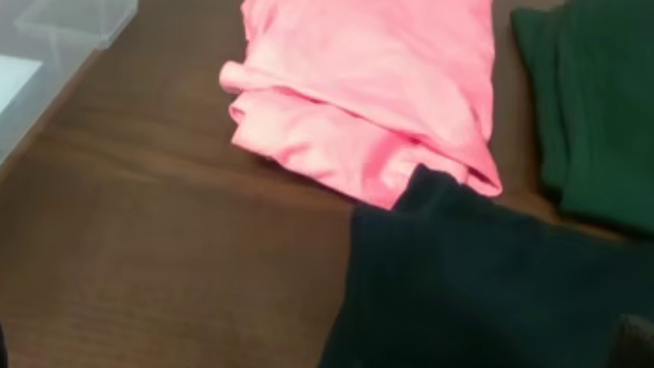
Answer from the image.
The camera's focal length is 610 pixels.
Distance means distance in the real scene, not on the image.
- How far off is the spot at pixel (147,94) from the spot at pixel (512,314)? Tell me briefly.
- Estimated: 25.1 centimetres.
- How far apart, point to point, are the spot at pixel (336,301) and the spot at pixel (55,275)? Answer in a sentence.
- My estimate is 13.0 centimetres.
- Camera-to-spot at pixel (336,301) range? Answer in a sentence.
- The spot at pixel (336,301) sits about 28.9 centimetres away.
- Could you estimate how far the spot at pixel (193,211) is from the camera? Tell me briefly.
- 31.6 centimetres, roughly.
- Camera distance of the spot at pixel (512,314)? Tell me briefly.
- Depth: 26.4 centimetres.
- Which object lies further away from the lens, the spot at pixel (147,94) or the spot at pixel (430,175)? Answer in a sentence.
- The spot at pixel (147,94) lies farther out.
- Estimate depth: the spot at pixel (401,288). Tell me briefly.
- About 26.9 centimetres.
